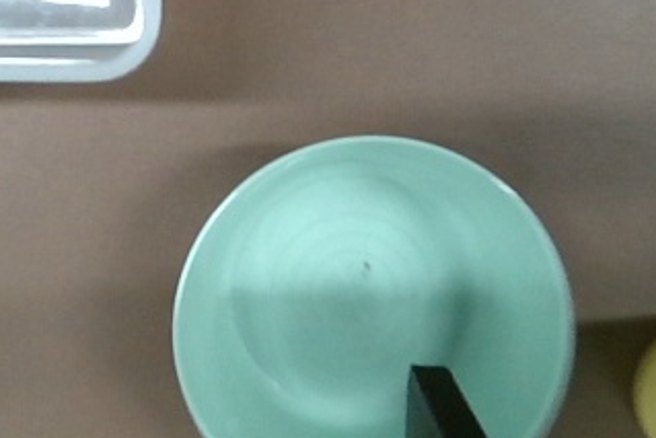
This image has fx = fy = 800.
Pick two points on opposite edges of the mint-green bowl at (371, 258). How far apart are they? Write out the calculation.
Actual span ≈ 11.9 cm
Opposite edges: (202, 431), (537, 222)
Span in pixels = √((537 − 202)² + (431 − 222)²) = 395 px
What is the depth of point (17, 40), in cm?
27.7
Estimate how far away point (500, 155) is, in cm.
28.0
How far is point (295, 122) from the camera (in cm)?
27.9
